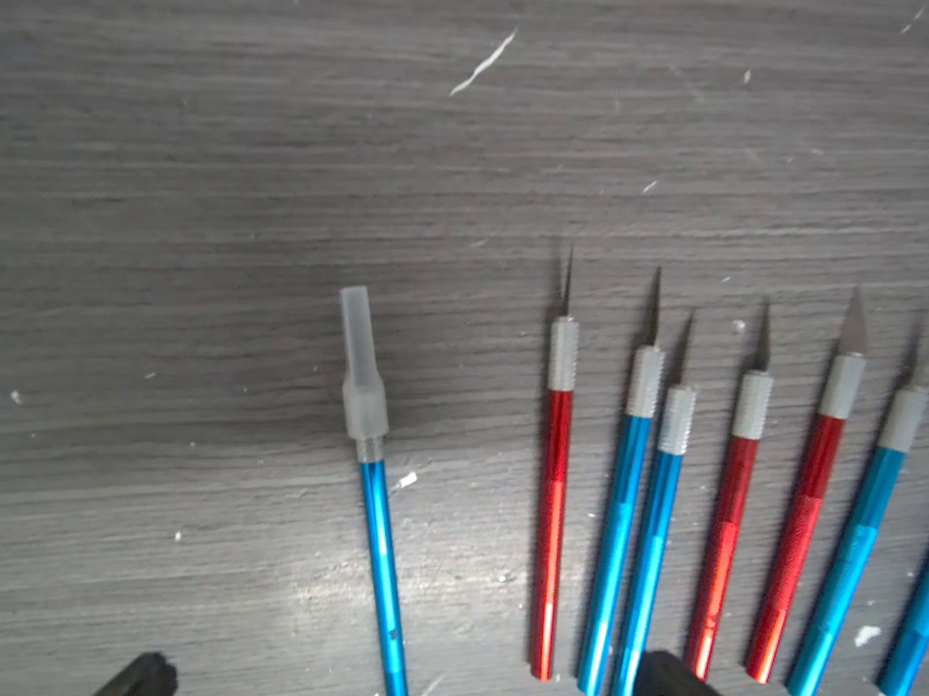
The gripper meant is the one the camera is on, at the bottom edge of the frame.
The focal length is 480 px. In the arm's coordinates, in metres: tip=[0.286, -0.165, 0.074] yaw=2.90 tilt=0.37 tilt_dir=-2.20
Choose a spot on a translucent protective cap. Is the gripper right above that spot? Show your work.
Translucent protective cap: pixel (365, 396)
Spot straight below the gripper: (370, 565)
Gap right in the image: about -0.001 m
Gap up in the image: about 0.048 m
Image right, in the arm's axes = (cos(yaw), sin(yaw)) = (cos(2.90), sin(2.90)) = (-0.971, 0.239)
Image up, in the arm's axes = (-sin(yaw), cos(yaw)) = (-0.239, -0.971)
Move = gap right * image right + gap up * image up = -0.001 * (-0.971, 0.239) + 0.048 * (-0.239, -0.971) = (-0.011, -0.047) m
Goal = tip + move = (0.286, -0.165) + (-0.011, -0.047) = (0.275, -0.212) m
Distance to move = sqrt((-0.011)^2 + (-0.047)^2) = 0.048 m
Lined up (within 0.02 m)? 0.048 >= 0.02, so no
